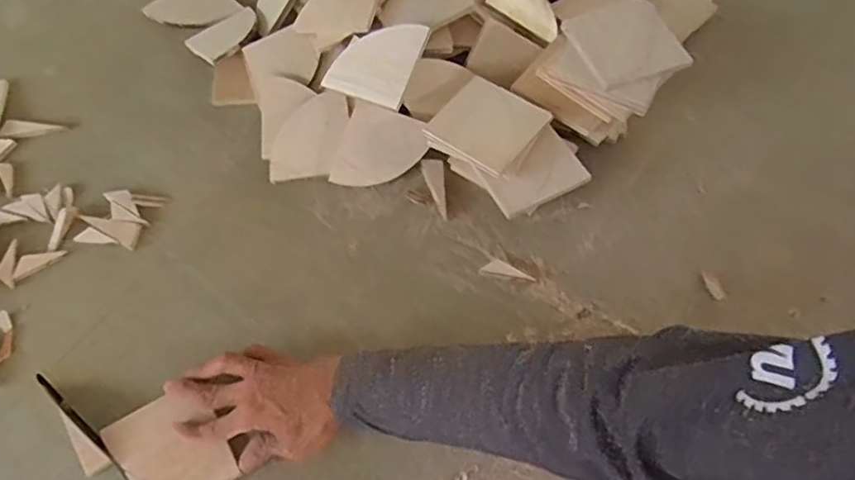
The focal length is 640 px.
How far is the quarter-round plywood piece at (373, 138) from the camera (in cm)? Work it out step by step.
Edge pixels: (379, 106), (352, 186)
Real span ≈ 9.7 cm
Apparent span = sqrt((379 - 352)^2 + (186 - 106)^2) = 84 px
Depth = focal length * real span / apparent span = 640 * 9.7 / 84 = 73.9 cm
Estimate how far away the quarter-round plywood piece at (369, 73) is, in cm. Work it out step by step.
Edge pixels: (412, 23), (378, 105)
Real span ≈ 10.1 cm
Apparent span = sqrt((412 - 378)^2 + (105 - 23)^2) = 89 px
Depth = focal length * real span / apparent span = 640 * 10.1 / 89 = 72.6 cm
